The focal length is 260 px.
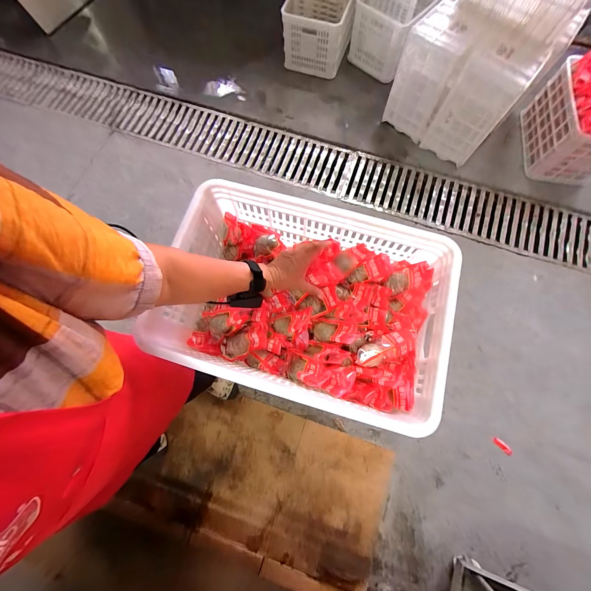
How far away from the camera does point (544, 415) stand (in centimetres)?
118.2

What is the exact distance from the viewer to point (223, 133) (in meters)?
1.571

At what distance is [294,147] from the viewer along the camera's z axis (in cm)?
154.8

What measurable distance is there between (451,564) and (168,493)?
1149 mm

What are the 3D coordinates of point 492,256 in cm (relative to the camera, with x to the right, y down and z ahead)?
(100.9, -20.0, 133.3)

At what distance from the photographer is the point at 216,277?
444mm

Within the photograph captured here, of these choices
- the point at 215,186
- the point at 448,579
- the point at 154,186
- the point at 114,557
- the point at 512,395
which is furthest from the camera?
the point at 154,186

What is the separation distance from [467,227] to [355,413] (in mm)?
1389

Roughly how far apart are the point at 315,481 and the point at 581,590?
1.133 metres

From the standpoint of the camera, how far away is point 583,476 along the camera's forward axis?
3.553 ft

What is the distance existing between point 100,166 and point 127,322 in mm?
1799

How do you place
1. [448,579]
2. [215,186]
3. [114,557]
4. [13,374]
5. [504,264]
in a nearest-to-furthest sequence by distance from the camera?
1. [13,374]
2. [215,186]
3. [114,557]
4. [448,579]
5. [504,264]

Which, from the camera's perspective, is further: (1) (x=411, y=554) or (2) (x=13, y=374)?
(1) (x=411, y=554)

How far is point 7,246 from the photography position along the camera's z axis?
159 mm

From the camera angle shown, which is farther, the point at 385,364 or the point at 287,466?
the point at 287,466

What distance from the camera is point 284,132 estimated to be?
1.547 metres

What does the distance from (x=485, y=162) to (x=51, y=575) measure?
7.744 feet

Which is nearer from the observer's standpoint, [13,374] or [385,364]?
[13,374]

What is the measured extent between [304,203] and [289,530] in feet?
4.010

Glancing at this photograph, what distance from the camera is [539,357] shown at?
1294 mm

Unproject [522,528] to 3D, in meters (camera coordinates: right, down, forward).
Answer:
(0.926, 0.951, 1.065)

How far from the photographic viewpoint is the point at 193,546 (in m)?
0.992

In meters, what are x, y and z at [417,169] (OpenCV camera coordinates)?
(0.693, -0.714, 1.479)
